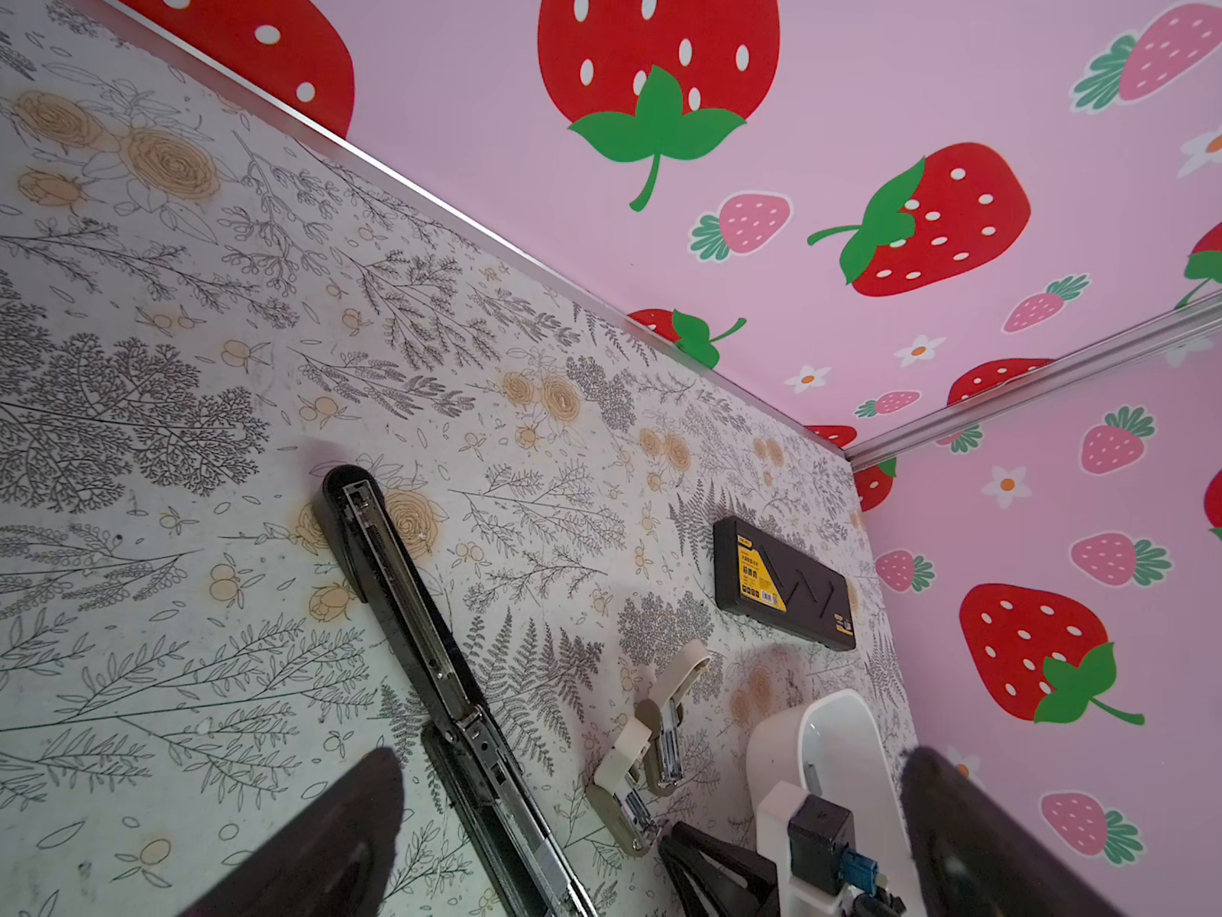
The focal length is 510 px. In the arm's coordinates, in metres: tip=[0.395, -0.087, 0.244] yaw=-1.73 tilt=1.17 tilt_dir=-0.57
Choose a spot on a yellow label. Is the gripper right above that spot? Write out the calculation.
Yellow label: at (756, 584)
Going straight down, the gripper lands at: (304, 800)
Error right in the image: about 0.342 m
Error up in the image: about 0.177 m
Image right, in the arm's axes = (cos(yaw), sin(yaw)) = (cos(-1.73), sin(-1.73)) = (-0.159, -0.987)
Image up, in the arm's axes = (-sin(yaw), cos(yaw)) = (0.987, -0.159)
Move = error right * image right + error up * image up = 0.342 * (-0.159, -0.987) + 0.177 * (0.987, -0.159) = (0.120, -0.366) m
Target = tip + move = (0.395, -0.087) + (0.120, -0.366) = (0.515, -0.453) m
Length of the move = sqrt(0.120^2 + (-0.366)^2) = 0.385 m
Lined up (within 0.02 m)? 0.385 >= 0.02, so no
